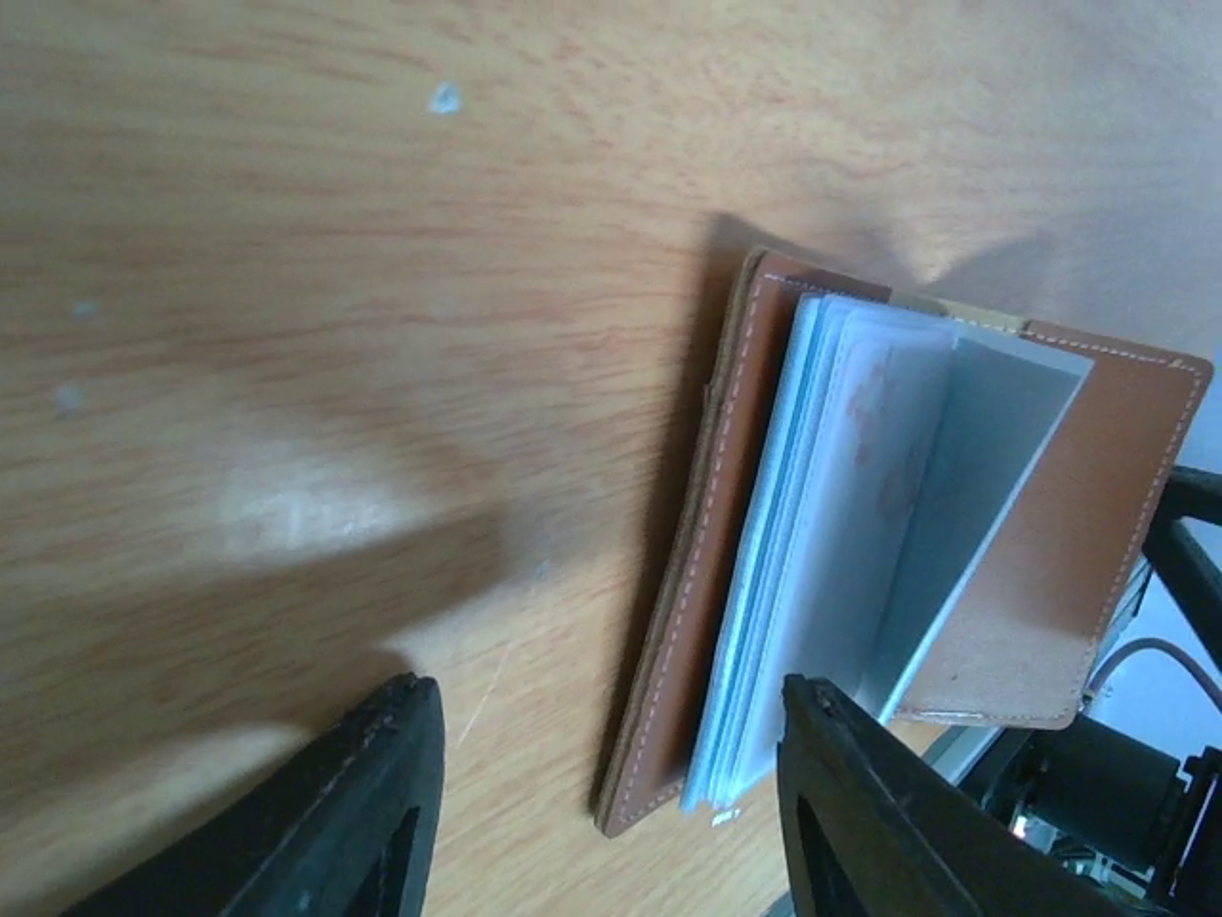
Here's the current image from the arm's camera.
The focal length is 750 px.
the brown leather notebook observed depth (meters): 0.186
